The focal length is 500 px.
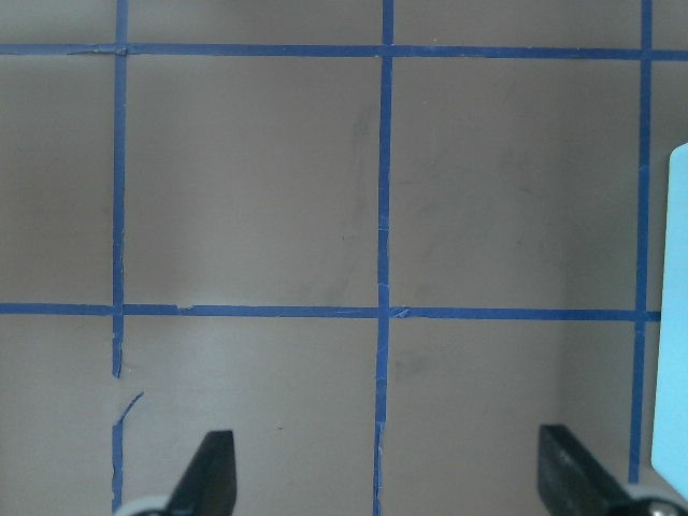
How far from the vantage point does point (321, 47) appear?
453 millimetres

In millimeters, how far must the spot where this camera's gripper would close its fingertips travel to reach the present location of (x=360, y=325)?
303

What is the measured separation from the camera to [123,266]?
462mm

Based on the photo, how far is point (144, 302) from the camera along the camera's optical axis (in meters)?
0.463

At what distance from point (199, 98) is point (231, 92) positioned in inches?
1.18

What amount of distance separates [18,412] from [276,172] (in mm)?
332

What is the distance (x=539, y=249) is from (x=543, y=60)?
0.172m

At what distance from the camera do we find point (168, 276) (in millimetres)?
462

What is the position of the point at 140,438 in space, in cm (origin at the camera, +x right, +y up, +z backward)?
(-19.3, -16.9, -46.8)

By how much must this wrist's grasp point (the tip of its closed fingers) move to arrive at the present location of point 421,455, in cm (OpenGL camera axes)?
(5.9, -12.7, -30.7)

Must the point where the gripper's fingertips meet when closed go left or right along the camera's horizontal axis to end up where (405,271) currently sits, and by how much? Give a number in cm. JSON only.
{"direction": "right", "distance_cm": 4.3}

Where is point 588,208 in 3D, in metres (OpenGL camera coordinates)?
(0.222, 0.046, -0.457)

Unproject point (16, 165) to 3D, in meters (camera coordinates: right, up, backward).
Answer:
(-0.304, 0.086, -0.459)

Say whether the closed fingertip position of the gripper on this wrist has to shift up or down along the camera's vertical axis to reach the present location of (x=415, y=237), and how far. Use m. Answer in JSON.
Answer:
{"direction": "up", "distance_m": 0.077}

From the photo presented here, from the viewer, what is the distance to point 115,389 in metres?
0.467

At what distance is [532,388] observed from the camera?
464 millimetres

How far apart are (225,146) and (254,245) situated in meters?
0.094

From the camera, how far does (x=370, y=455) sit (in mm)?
467

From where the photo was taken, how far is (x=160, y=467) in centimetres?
46.9

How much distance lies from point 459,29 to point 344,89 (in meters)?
0.117

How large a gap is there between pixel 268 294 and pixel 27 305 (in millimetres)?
225

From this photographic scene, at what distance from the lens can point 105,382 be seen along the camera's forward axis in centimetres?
46.7
